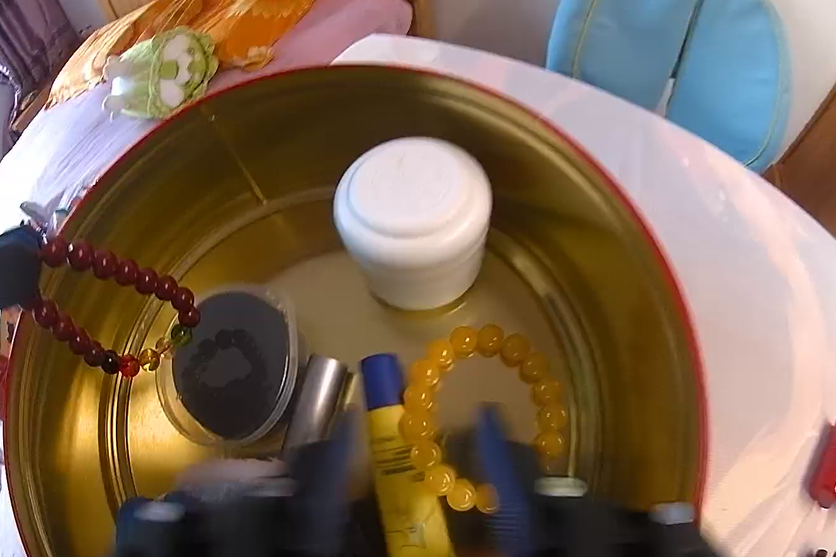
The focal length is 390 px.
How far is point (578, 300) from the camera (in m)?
0.152
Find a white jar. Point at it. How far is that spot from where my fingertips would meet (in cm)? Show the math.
Where the fingertips would meet: at (423, 422), depth ~ 12.9 cm
White jar: at (410, 209), depth ~ 12.8 cm
Ahead = object depth - fingertip depth = 12.8 - 12.9 = -0.1 cm
Right of the fingertips ~ -0.4 cm
Down from the fingertips ~ -7.3 cm
Total distance = sqrt(ahead**2 + right**2 + down**2) = sqrt((-0.1)**2 + (-0.4)**2 + (-7.3)**2) = 7.3 cm
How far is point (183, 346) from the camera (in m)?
0.160
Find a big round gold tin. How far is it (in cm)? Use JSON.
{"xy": [221, 200], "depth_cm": 19.0}
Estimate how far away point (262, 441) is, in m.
0.150
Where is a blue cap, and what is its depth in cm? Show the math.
Position in the image: (379, 371)
Edges: (377, 354), (387, 405)
Size in the image = sqrt((387 - 377)**2 + (405 - 354)**2) = 52 px
Physical size ~ 2.1 cm
Depth = focal length * physical size / size in the image = 390 * 2.1 / 52 = 15.8 cm
